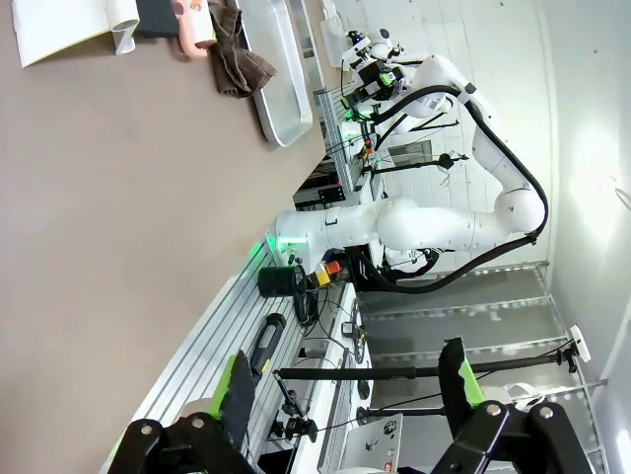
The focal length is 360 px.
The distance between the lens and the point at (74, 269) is 26.3 centimetres.
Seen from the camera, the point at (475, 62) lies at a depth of 301.7 centimetres.
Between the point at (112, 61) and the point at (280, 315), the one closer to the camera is the point at (112, 61).
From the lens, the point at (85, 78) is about 27.3 centimetres away.
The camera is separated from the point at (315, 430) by 79.1 centimetres.
